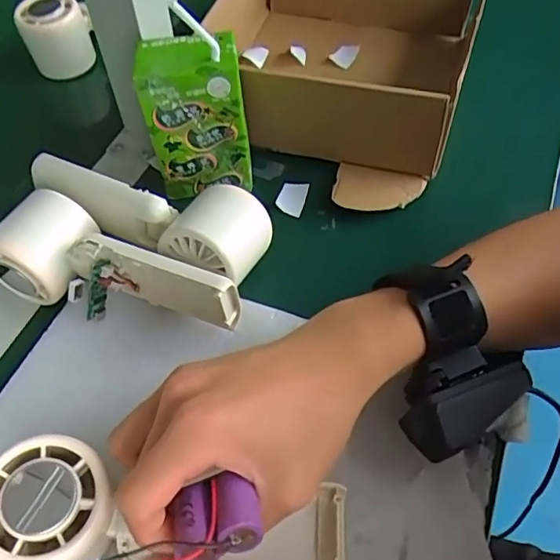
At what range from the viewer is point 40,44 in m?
0.497

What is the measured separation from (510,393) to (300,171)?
0.225 m

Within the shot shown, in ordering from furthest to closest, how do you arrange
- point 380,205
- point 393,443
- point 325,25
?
point 325,25 > point 380,205 > point 393,443

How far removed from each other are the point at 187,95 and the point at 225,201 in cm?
7.1

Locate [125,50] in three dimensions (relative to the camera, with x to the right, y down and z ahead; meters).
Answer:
(-0.111, -0.165, 0.403)

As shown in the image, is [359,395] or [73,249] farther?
[73,249]

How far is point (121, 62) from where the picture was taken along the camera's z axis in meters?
0.414

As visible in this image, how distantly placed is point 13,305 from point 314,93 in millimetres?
250

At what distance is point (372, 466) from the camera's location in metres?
0.295

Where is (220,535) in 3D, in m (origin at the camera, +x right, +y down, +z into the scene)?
(-0.023, 0.099, 0.217)

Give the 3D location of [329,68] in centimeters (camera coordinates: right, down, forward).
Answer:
(4.5, -19.5, 51.7)

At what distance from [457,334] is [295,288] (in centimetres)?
13.9

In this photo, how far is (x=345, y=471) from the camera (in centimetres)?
29.4

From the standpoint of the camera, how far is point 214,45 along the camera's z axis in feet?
1.100

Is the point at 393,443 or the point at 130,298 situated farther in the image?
the point at 130,298

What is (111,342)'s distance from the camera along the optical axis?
0.346 metres

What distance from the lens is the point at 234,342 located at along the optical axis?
1.102ft

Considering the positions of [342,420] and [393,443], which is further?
[393,443]

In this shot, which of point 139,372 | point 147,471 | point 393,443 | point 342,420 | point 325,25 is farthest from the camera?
point 325,25

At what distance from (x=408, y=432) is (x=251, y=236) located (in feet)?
0.510

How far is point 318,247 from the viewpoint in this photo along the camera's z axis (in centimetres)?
39.6

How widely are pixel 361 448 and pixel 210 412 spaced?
0.359 ft

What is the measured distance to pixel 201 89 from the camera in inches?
13.72
